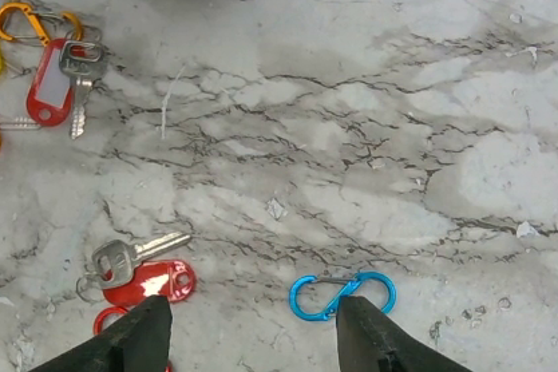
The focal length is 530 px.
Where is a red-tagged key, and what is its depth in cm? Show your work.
Location: (171, 279)
Edge pixels: (123, 285), (196, 277)
Size in pixels = sqrt((196 - 123)**2 + (285 - 277)**2) = 73 px
Real size ~ 3.8 cm
Distance from the camera = focal length * real size / size in pixels = 530 * 3.8 / 73 = 27.6 cm
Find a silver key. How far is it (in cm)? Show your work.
Location: (84, 67)
Edge pixels: (83, 42), (83, 131)
Size in pixels = 131 - 42 = 89 px
Real size ~ 5.0 cm
Distance from the camera = focal length * real size / size in pixels = 530 * 5.0 / 89 = 29.8 cm
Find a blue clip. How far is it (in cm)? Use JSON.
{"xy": [349, 284], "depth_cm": 25.9}
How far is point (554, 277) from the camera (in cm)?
25.3
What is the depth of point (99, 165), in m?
0.282
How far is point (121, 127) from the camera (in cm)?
28.3
